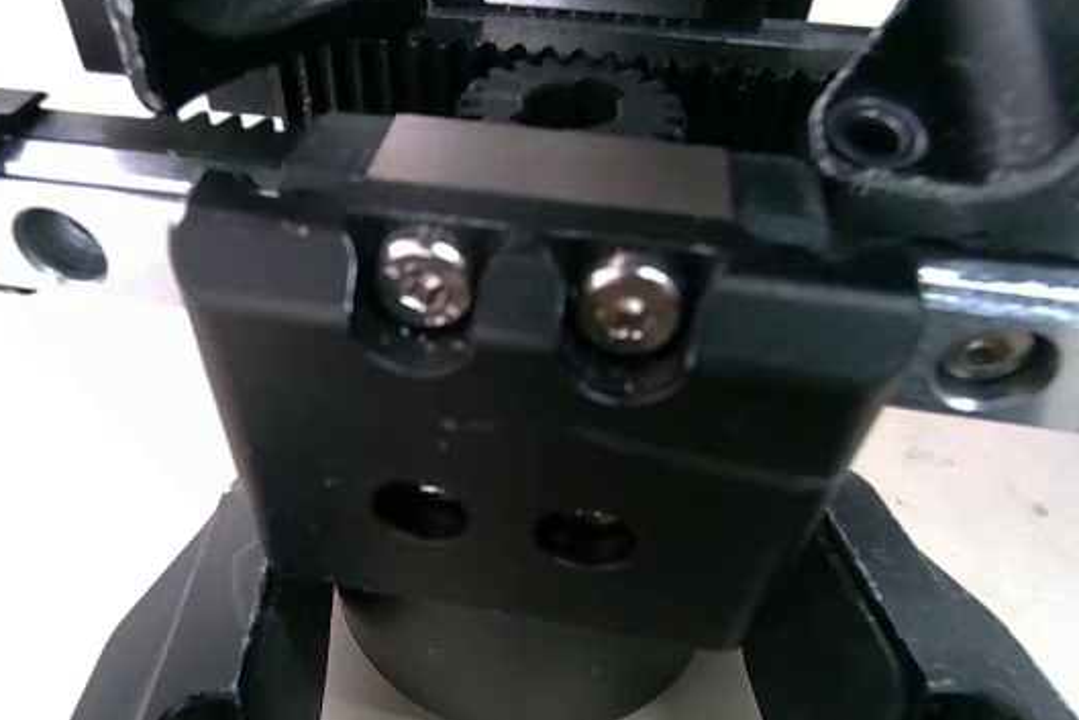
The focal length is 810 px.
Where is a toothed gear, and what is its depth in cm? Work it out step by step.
Pixel: (576, 94)
Endpoints: (469, 85), (683, 105)
Size in pixels = sqrt((683 - 469)^2 + (105 - 85)^2) = 215 px
Physical size: about 1.5 cm
Depth = focal length * physical size / size in pixels = 810 * 1.5 / 215 = 5.7 cm
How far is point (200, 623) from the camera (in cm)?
6.3
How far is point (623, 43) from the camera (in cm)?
6.1
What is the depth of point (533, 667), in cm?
7.5
